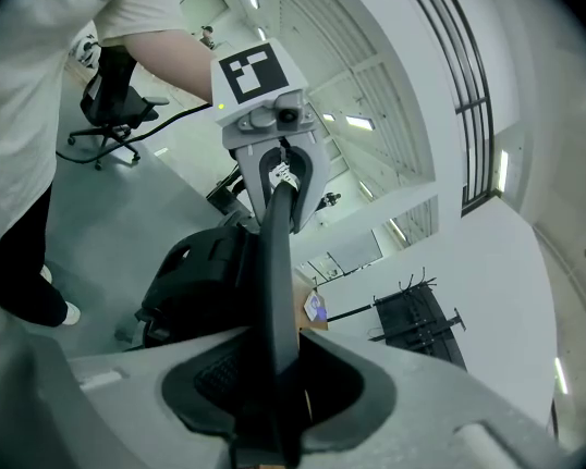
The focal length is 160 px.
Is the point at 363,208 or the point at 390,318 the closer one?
the point at 390,318

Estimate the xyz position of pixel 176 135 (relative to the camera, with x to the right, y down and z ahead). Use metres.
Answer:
(-1.817, -1.618, 2.061)

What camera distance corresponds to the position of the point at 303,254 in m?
2.30

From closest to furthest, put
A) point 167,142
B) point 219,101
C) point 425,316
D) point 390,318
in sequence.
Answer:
point 219,101
point 425,316
point 390,318
point 167,142

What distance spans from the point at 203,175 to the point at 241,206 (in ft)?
2.69

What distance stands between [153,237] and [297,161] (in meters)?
1.28

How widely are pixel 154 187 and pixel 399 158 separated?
3.63 meters

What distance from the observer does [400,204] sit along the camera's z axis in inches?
70.11

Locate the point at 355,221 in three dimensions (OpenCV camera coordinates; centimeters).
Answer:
(79.1, -16.8, 202.1)

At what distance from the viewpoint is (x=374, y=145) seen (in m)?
3.28

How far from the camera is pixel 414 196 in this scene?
170.2 cm

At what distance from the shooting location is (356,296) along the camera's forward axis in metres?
2.23

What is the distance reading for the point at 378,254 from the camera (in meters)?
3.02

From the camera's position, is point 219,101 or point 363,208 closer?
point 219,101

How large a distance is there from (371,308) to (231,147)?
2.15 meters

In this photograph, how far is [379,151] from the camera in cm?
325.6

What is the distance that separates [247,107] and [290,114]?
0.04 meters

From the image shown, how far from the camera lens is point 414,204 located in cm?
175.6

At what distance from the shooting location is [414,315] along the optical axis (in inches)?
55.28

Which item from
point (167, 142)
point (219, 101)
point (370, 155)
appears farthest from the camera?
point (370, 155)

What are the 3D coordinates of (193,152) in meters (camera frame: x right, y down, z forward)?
(-1.565, -1.328, 2.223)

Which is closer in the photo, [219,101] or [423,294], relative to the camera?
[219,101]

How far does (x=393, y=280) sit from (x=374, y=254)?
101.7 centimetres
